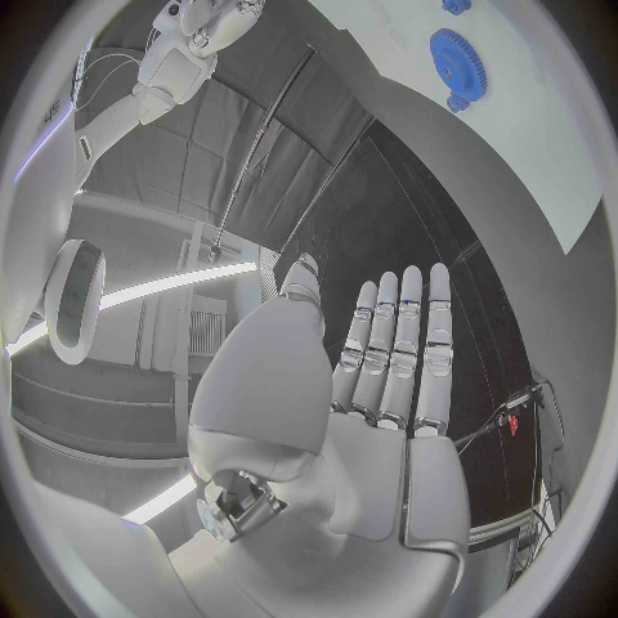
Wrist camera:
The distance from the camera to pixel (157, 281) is 1113 millimeters.
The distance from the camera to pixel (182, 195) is 916 millimeters.
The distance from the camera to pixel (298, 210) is 1191 millimeters.
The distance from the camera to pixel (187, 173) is 824 millimeters.
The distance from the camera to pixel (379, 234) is 700 millimeters.
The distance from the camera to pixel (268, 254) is 1470 millimeters.
